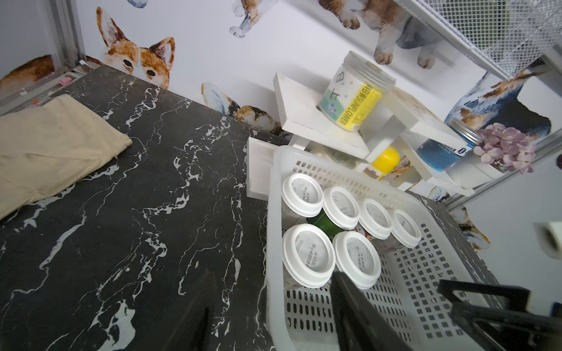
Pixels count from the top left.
- With the gripper opened to 5 centimeters, will the jar at column 360, row 83 fit between the fingers?
- No.
